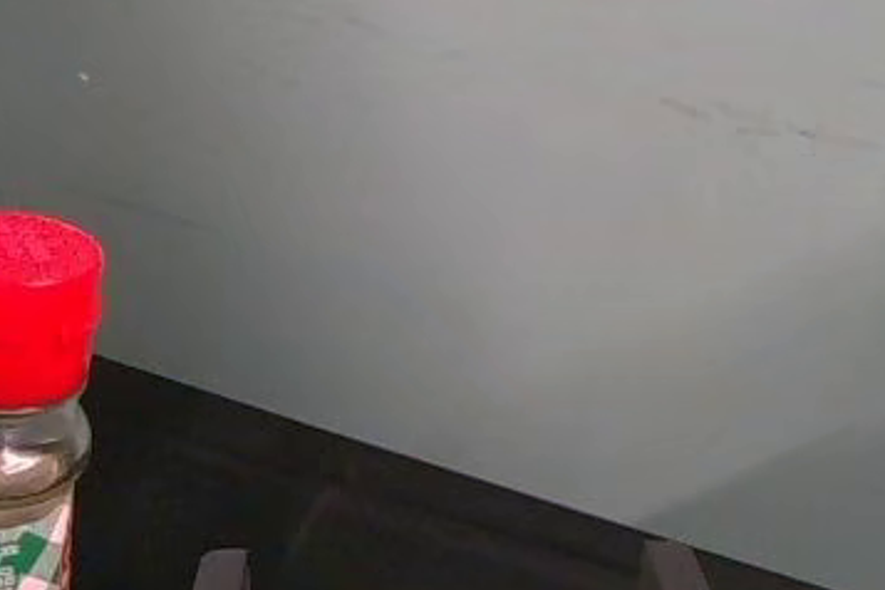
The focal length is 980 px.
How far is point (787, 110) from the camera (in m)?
0.68
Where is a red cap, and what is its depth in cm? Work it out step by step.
Pixel: (8, 278)
Opposite edges: (2, 410), (13, 214)
Size in the image = √((13 - 2)² + (410 - 214)²) = 196 px
Real size ≈ 3.5 cm
Distance from the camera = focal length × real size / size in the image = 980 × 3.5 / 196 = 17.5 cm
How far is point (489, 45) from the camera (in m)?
0.70
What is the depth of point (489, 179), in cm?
72.9
